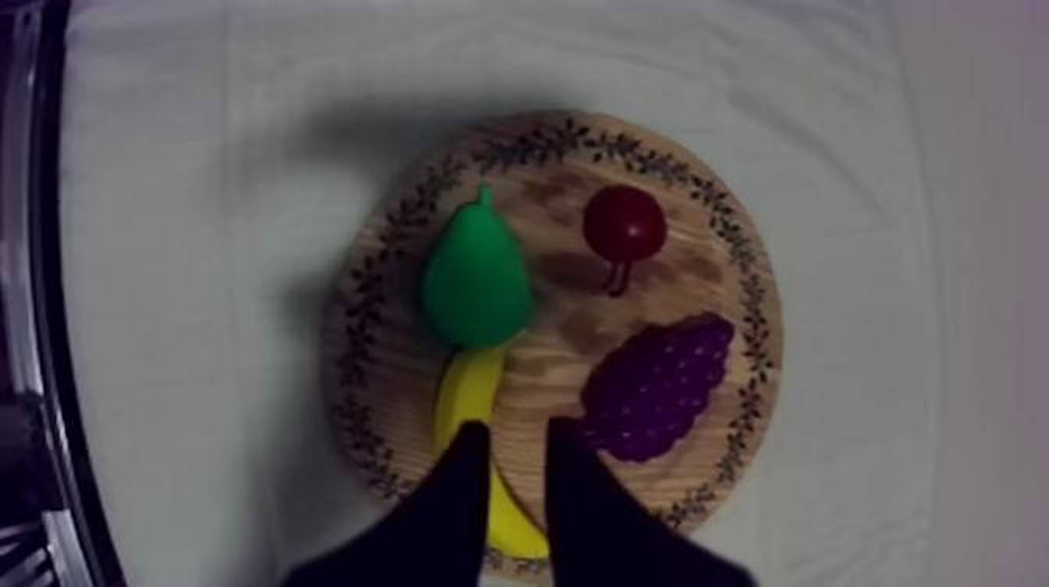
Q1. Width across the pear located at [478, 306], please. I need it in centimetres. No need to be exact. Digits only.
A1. 6

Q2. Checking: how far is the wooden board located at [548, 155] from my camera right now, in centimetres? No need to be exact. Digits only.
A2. 37

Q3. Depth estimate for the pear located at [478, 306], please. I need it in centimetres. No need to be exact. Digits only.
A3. 33

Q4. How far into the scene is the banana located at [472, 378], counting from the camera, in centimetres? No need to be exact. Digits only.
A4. 34

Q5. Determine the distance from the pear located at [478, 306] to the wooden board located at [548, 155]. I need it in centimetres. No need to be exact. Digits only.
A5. 11

